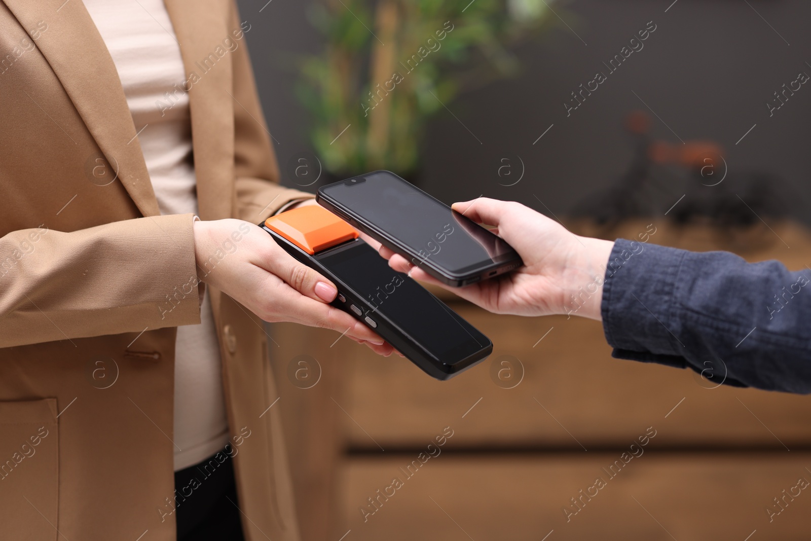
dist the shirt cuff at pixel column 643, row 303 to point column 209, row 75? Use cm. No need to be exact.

About 38 centimeters apart.

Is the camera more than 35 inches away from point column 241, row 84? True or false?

False.

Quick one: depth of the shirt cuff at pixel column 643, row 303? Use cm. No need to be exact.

Its depth is about 49 centimeters.

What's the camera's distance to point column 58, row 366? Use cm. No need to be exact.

That's 51 centimeters.

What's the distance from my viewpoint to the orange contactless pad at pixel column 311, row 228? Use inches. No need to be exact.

Roughly 23 inches.

